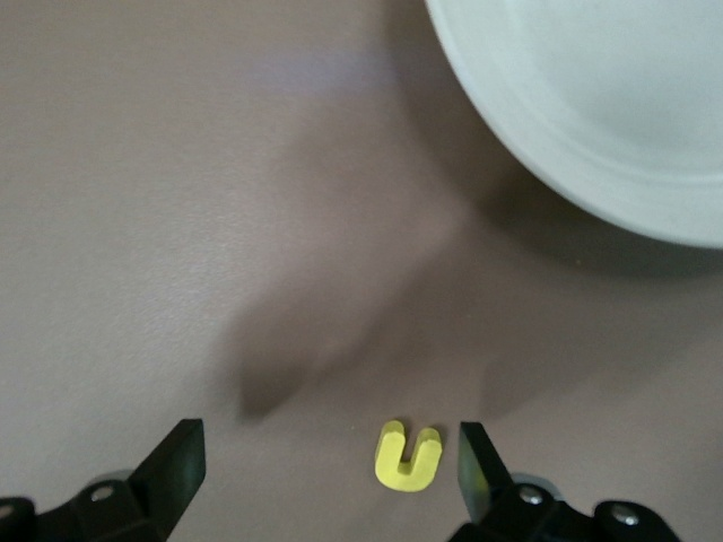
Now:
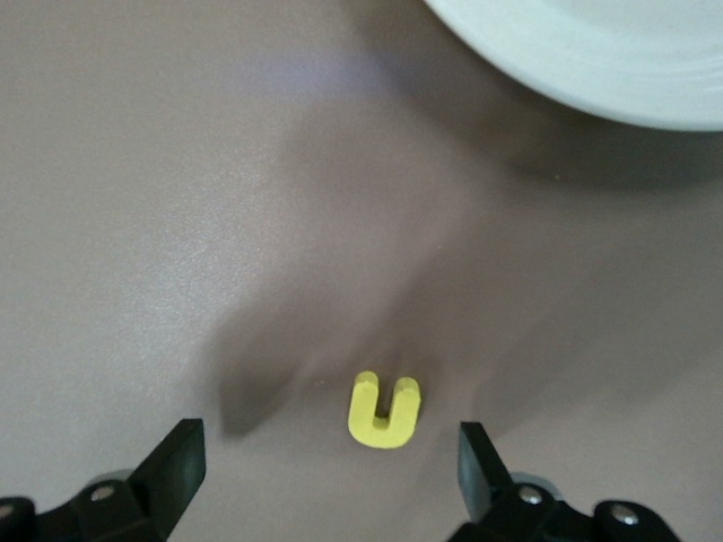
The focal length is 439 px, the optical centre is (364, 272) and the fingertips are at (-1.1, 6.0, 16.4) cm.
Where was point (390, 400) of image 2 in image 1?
[413, 446]
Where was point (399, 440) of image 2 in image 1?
[420, 485]
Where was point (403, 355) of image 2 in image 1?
[427, 407]
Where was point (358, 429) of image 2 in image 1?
[384, 473]
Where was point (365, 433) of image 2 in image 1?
[390, 476]
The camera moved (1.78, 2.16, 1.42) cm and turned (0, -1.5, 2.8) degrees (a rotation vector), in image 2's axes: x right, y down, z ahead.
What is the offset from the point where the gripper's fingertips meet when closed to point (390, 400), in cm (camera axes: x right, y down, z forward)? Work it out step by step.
Match in image 1: (413, 446)
Lens distortion: small
With the camera's turn undone = (413, 446) rotated by (0, 1.5, -2.8) degrees = (433, 444)
Parallax in y = 444 - 400 = 44 px
Pixels from centre = 444 - 272 = 172 px
Depth = (focal length × move down - pixels from centre × move ahead) / parallax = (439 × 2.16 - 172 × 1.42) / 44 = (948.24 - 244.24) / 44 = 704 / 44 = 16.0 cm
Right of the camera = (x - centre x) × depth / focal length = (390 - 364) × 16.0 / 439 = 0.9 cm
Down from the camera = (y - centre y) × depth / focal length = (400 - 272) × 16.0 / 439 = 4.7 cm
From the fingertips = (right, down, depth) - fingertips = (0.9, 4.7, 16.0) - (-1.1, 6.0, 16.4) = (2.0, -1.3, -0.4) cm
Between the fingers? maybe
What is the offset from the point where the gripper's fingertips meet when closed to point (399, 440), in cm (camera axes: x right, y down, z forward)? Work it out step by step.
Match in image 1: (420, 485)
Lens distortion: small
With the camera's turn undone = (420, 485) rotated by (0, 1.5, -2.8) degrees = (442, 483)
Parallax in x = 442 - 399 = 43 px
Pixels from centre = 442 - 364 = 78 px
Depth = (focal length × move right - pixels from centre × move ahead) / parallax = (439 × 1.78 - 78 × 1.42) / 43 = (781.42 - 110.76) / 43 = 670.66 / 43 = 15.6 cm
Right of the camera = (x - centre x) × depth / focal length = (399 - 364) × 15.6 / 439 = 1.2 cm
Down from the camera = (y - centre y) × depth / focal length = (440 - 272) × 15.6 / 439 = 6.0 cm
From the fingertips = (right, down, depth) - fingertips = (1.2, 6.0, 15.6) - (-1.1, 6.0, 16.4) = (2.3, 0.0, -0.8) cm
Between the fingers? maybe
